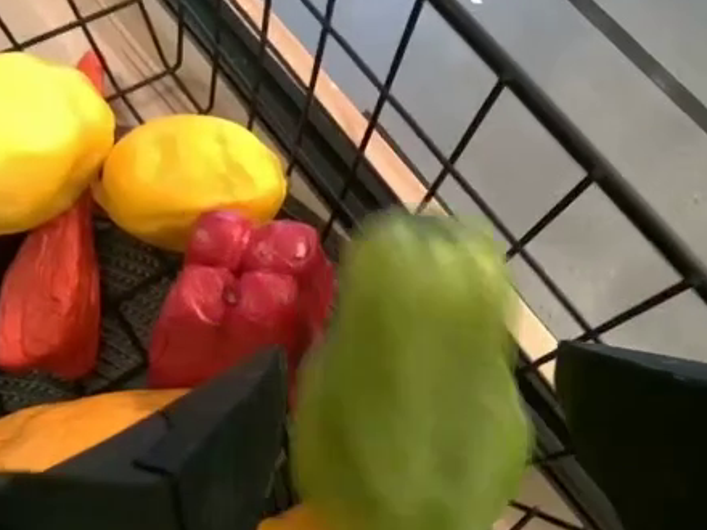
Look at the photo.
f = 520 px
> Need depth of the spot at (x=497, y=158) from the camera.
Seen from the camera, the spot at (x=497, y=158) lies at a depth of 10.2 inches.
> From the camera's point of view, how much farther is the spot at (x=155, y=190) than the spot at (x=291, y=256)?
Depth-wise, the spot at (x=155, y=190) exceeds the spot at (x=291, y=256) by 1.1 inches.
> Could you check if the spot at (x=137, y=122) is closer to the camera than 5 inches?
No
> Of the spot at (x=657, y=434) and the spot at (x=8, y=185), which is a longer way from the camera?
Of the spot at (x=657, y=434) and the spot at (x=8, y=185), the more distant from the viewpoint is the spot at (x=8, y=185).
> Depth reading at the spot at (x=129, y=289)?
The spot at (x=129, y=289) appears at a camera distance of 8.4 inches.
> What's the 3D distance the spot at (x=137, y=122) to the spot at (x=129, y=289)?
The spot at (x=129, y=289) lies at a distance from the spot at (x=137, y=122) of about 3.2 inches.
